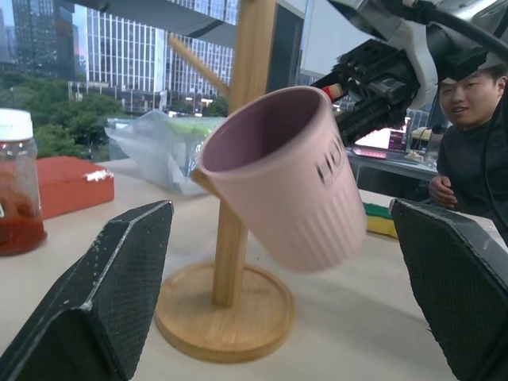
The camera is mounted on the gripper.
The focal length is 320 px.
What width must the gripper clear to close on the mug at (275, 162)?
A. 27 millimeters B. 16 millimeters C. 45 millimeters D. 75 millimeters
D.
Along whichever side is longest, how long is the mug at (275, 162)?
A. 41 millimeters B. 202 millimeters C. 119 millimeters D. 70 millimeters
C.
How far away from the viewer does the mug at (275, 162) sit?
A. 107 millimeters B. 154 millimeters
B.
